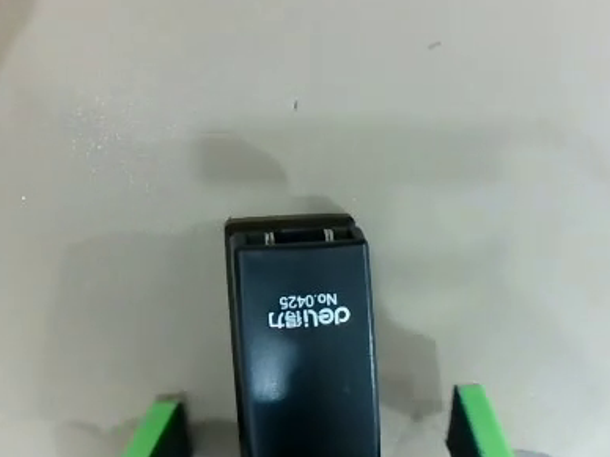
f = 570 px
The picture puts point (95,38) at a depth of 135 mm.
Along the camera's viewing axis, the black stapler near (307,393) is 114 mm out.
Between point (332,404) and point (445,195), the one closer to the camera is point (332,404).
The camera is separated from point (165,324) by 149 mm.
